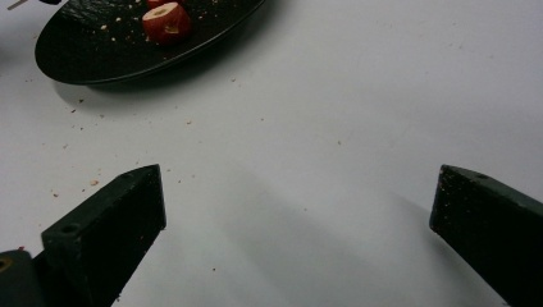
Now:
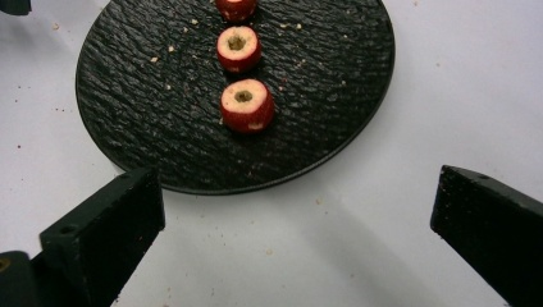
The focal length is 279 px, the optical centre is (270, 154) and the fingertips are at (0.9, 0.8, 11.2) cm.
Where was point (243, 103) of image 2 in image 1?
[159, 14]
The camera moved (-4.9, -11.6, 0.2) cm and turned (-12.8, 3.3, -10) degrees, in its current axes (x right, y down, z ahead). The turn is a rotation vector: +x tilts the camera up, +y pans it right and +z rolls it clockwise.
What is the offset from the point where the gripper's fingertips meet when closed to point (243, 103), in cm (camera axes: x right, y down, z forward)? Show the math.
In image 1: (159, 14)
Lens distortion: small
Without the rotation = (159, 14) rotated by (12.8, -3.3, 10) degrees = (157, -104)
Parallax in y = -104 - 103 = -207 px
Pixels from centre = -104 - 154 = -258 px
Depth = (focal length * move down - pixels from centre * move ahead) / parallax = (279 * (-11.6) - (-258) * 0.2) / (-207) = (-3236.4 - (-51.6)) / (-207) = -3184.8 / (-207) = 15.4 cm
Right of the camera = (x - centre x) * depth / focal length = (243 - 270) * 15.4 / 279 = -1.5 cm
Down from the camera = (y - centre y) * depth / focal length = (103 - 154) * 15.4 / 279 = -2.8 cm
Offset = (right, down, depth) - fingertips = (-1.5, -2.8, 15.4) - (0.9, 0.8, 11.2) = (-2.4, -3.6, 4.2) cm
Is that point where the fingertips would close? no
